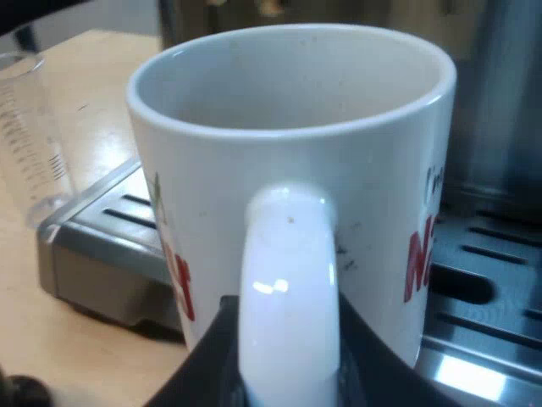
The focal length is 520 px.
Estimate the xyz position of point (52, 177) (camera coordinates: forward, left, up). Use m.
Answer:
(0.364, 0.158, 0.025)

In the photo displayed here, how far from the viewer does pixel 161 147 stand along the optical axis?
0.12m

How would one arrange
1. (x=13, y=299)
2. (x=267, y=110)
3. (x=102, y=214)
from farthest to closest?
(x=13, y=299)
(x=102, y=214)
(x=267, y=110)

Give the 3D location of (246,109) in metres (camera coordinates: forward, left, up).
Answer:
(0.174, 0.011, 0.035)

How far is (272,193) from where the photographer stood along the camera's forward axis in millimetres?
108

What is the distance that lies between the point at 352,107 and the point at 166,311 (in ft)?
0.50

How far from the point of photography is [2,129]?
0.33m

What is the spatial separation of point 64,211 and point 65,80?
0.37 m

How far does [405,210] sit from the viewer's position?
12.7 cm

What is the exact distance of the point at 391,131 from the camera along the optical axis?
4.37 inches

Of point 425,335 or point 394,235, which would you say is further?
point 425,335

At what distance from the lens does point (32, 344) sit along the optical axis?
0.961 feet

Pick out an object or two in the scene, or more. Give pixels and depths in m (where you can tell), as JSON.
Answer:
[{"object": "clear measuring glass", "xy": [30, 127]}, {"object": "stainless-steel espresso machine", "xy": [500, 119], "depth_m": 0.259}, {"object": "white ceramic mug", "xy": [296, 127]}, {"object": "pale wooden table", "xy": [68, 339], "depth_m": 0.294}]

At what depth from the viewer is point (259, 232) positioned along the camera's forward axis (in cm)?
9.7

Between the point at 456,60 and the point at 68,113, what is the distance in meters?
0.42

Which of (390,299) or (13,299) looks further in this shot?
(13,299)

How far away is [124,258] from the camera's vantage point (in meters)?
0.27
